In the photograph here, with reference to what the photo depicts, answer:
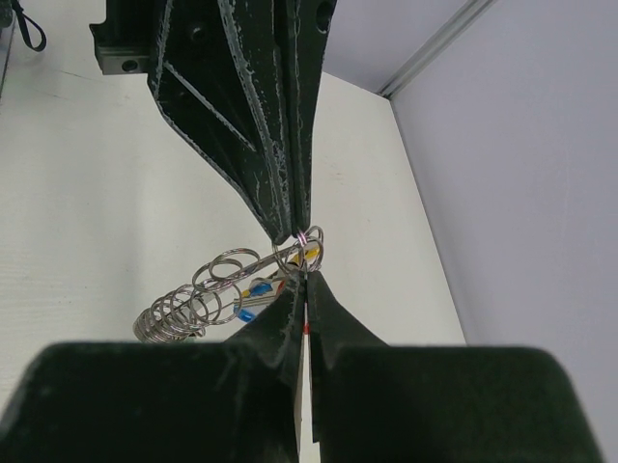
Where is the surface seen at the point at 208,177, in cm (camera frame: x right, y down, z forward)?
(-13.9, -7.6, 50.9)

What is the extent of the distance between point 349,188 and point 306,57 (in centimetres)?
55.5

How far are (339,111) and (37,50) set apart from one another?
49.8 centimetres

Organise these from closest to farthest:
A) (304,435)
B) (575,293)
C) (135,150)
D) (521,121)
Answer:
(304,435)
(135,150)
(575,293)
(521,121)

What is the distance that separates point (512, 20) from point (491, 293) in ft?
1.675

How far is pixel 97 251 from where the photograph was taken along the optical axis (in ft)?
1.280

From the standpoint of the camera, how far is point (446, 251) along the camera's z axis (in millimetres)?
761

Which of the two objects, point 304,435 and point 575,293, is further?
point 575,293

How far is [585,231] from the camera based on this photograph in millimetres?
571

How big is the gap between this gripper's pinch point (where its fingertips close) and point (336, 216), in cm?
48.1

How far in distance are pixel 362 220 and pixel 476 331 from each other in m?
0.300

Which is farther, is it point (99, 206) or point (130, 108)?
point (130, 108)

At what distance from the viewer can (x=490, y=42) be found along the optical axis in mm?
727

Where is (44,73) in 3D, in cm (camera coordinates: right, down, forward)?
(-31.2, -18.9, 43.7)

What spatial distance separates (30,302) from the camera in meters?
0.340

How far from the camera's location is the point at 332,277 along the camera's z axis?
0.565m

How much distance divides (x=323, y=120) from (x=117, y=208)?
16.75 inches

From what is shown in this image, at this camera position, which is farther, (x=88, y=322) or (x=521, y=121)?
(x=521, y=121)

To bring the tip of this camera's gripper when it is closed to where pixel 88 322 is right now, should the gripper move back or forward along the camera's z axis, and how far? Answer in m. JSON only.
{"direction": "forward", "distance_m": 0.210}

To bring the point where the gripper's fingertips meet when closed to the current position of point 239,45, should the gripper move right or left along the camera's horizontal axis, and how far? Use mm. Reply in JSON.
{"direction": "left", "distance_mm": 20}

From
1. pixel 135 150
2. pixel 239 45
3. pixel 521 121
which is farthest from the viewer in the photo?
pixel 521 121

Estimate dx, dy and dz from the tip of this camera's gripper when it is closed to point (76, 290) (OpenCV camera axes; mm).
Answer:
(-228, 38, 216)

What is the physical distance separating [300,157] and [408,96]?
0.836 meters

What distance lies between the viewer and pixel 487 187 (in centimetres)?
70.6

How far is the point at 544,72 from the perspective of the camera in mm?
640

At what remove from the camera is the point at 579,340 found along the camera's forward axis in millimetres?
564

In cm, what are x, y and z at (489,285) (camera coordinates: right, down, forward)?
(32.7, 9.5, 68.5)
